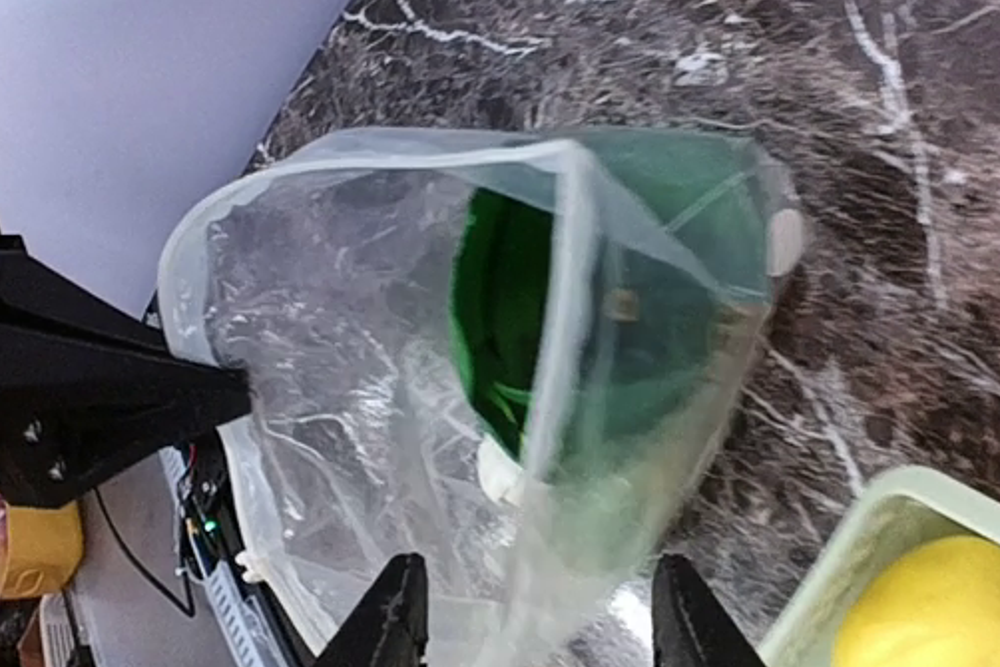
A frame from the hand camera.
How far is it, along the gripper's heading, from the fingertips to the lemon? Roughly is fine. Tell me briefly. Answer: 0.04 metres in the pointing direction.
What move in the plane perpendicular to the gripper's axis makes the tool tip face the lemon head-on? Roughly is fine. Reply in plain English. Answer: Needs 0.13 metres right and 0.11 metres down to point at the lemon.
